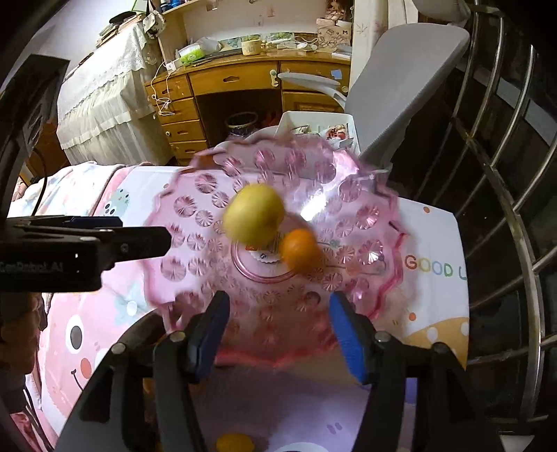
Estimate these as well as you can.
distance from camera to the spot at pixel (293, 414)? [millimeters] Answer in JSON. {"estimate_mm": 157}
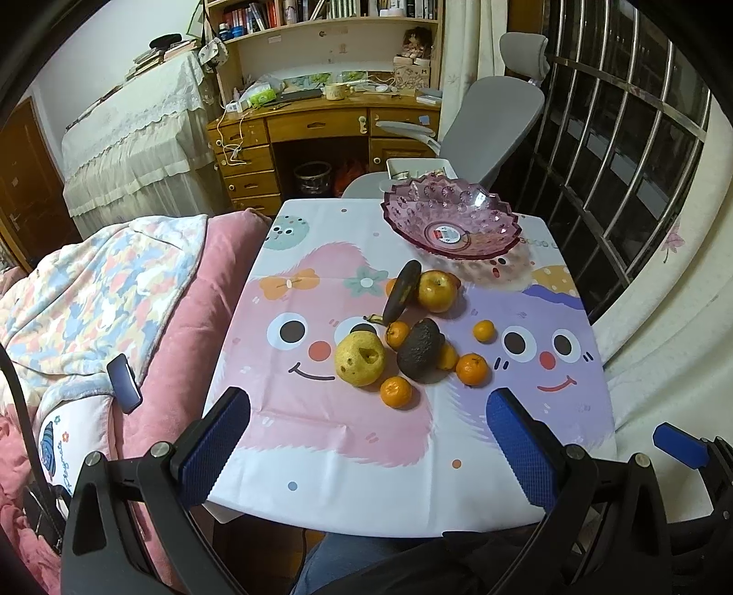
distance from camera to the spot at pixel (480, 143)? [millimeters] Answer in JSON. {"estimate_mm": 687}
